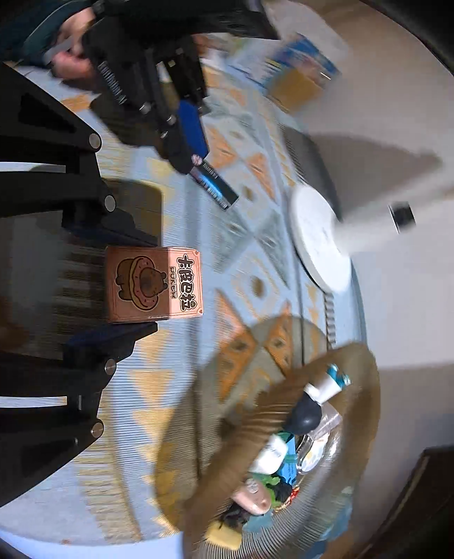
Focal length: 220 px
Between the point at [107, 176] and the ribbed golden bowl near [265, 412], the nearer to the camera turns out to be the ribbed golden bowl near [265, 412].
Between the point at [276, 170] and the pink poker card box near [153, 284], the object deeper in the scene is the point at [276, 170].
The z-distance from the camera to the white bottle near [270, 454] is 102 mm.
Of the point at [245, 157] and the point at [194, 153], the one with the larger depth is the point at [245, 157].
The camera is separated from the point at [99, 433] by 63 mm.
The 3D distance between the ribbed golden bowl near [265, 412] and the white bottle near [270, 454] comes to 47 mm.
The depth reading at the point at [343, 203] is 327 mm.
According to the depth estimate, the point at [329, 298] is 256 mm from the camera.
